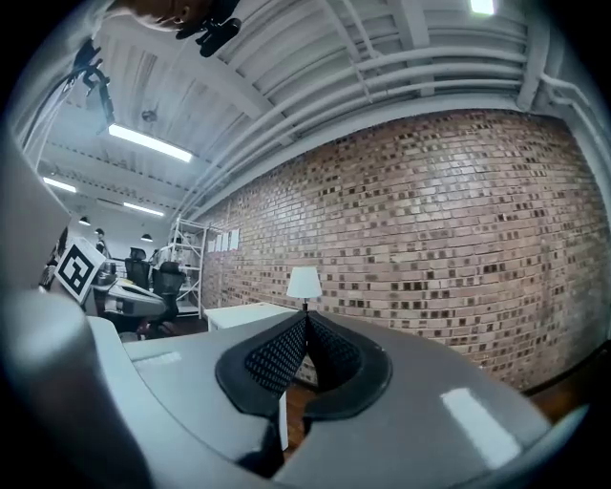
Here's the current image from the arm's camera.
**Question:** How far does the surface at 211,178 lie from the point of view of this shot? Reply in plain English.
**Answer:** Seen from the camera, the surface at 211,178 lies at a depth of 2.16 m.

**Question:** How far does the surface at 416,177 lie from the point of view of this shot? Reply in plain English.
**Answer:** Seen from the camera, the surface at 416,177 lies at a depth of 0.83 m.

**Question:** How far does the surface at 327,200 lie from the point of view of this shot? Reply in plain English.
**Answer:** Seen from the camera, the surface at 327,200 lies at a depth of 1.20 m.

